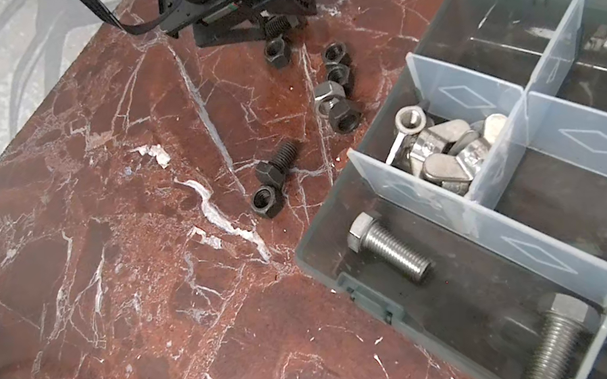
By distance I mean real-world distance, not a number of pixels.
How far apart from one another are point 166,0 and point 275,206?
0.540 feet

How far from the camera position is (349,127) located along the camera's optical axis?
333 mm

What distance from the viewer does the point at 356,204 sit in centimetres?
27.4

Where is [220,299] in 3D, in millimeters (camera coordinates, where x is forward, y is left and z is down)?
(321, 59, 76)

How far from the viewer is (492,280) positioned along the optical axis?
24.5cm

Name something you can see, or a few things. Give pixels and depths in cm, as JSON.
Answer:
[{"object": "grey organizer", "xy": [379, 300], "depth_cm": 22.1}]

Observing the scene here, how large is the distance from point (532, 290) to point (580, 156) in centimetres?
7.4

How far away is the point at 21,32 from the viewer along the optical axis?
0.578 metres

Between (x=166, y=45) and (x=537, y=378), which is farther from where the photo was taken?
(x=166, y=45)

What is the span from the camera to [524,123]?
0.242 m

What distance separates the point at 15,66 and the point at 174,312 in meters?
0.432

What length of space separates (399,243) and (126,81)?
355 millimetres

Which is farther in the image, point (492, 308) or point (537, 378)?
point (492, 308)

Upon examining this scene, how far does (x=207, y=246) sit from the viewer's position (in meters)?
0.347

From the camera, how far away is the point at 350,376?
0.260m

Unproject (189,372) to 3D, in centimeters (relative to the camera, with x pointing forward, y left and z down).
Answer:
(30.8, 7.9, 12.1)

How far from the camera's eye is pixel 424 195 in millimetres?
239

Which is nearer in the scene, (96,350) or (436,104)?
(436,104)
